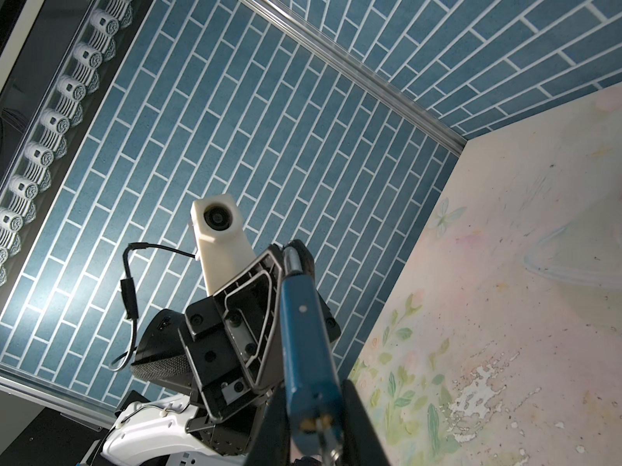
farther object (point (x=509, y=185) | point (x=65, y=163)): Point (x=65, y=163)
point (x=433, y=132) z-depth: 73 centimetres
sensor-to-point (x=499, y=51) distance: 47 centimetres
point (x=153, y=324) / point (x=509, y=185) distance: 60 centimetres
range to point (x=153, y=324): 21 centimetres
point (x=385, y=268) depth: 75 centimetres
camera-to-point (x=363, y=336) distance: 75 centimetres
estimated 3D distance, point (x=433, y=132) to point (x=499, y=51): 26 centimetres
